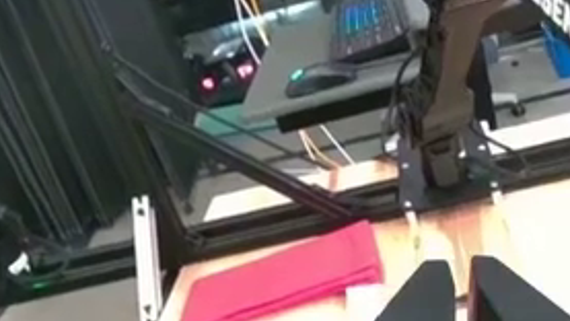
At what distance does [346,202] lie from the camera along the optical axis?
0.85 m

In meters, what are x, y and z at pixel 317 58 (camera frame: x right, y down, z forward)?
(0.066, -0.192, 1.265)

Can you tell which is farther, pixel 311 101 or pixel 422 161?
pixel 311 101

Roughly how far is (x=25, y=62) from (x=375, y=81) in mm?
2057

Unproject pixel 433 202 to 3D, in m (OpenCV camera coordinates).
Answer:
(0.183, 0.051, 0.801)

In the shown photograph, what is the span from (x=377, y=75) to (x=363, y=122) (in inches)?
3.84

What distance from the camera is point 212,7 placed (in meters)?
3.82

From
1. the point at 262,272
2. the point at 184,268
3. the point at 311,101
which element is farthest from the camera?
the point at 311,101

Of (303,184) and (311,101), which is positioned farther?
(311,101)

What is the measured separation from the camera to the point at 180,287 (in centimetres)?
84.8

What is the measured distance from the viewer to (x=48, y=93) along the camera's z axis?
2813 millimetres

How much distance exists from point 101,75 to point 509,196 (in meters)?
0.49

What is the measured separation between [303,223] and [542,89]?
242.6 centimetres

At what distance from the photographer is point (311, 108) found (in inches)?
44.69

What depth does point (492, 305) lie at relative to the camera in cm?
8.0

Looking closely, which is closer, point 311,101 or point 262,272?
point 262,272

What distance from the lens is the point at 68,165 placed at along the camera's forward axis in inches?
117.76

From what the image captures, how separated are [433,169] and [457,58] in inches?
8.54

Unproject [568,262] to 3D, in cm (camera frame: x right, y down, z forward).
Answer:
(28.4, 10.2, 63.1)

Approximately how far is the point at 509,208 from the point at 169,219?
41.8cm

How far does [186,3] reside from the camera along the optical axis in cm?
383.1

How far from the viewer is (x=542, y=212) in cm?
72.4

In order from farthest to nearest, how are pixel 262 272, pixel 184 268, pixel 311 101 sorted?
pixel 311 101 > pixel 184 268 > pixel 262 272
